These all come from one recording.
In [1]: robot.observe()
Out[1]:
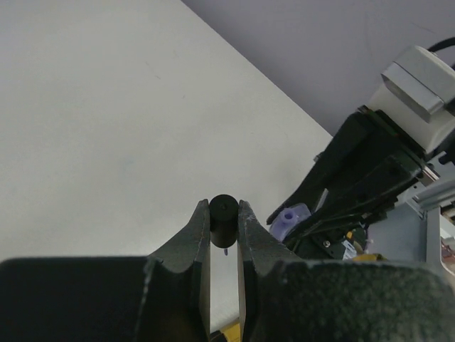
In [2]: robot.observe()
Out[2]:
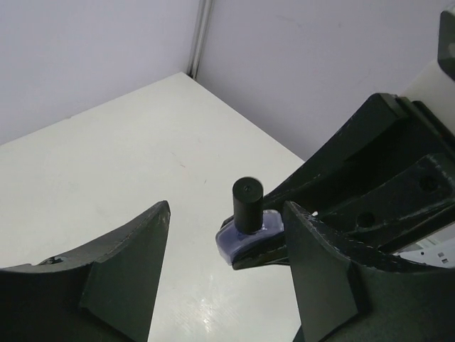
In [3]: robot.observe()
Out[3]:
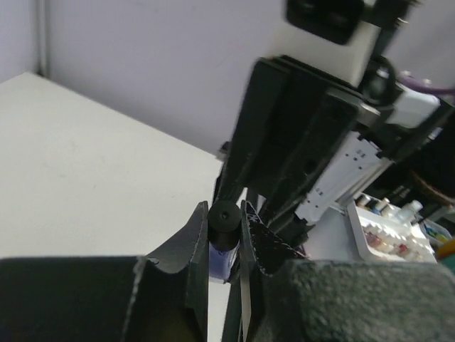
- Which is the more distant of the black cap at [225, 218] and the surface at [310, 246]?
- The more distant is the surface at [310, 246].
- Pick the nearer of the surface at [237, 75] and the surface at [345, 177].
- Should be the surface at [345, 177].
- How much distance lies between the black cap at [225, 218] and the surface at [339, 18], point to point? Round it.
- approx 5 inches
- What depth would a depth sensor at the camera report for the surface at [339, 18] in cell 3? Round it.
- Looks like 6 inches.
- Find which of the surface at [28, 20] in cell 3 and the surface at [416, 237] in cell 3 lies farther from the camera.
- The surface at [416, 237] in cell 3 is deeper.
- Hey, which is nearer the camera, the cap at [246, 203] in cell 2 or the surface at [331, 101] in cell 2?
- Closer: the cap at [246, 203] in cell 2
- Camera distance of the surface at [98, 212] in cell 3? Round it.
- Somewhere near 22 inches.
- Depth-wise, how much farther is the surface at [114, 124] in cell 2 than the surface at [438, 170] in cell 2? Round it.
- By about 23 inches.
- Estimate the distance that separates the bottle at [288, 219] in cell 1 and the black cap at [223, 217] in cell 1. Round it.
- Looks like 5 inches.
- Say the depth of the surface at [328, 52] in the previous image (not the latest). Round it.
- About 26 inches.
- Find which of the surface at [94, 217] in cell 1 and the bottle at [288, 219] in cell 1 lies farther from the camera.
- The surface at [94, 217] in cell 1 is further.
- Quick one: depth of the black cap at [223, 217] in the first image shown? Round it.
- It's about 5 inches away.
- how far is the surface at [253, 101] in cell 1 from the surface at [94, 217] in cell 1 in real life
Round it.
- About 18 inches apart.
